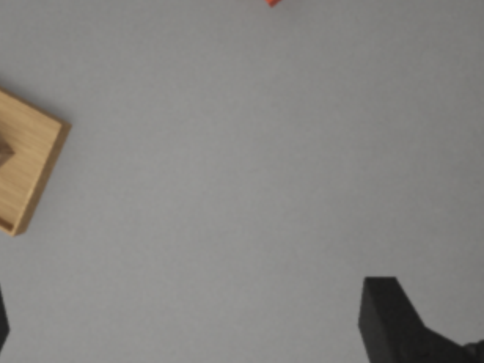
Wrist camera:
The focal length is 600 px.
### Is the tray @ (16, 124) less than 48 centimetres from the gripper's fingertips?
Yes.

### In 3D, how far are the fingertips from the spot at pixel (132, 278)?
The spot at pixel (132, 278) is 31.6 centimetres away.

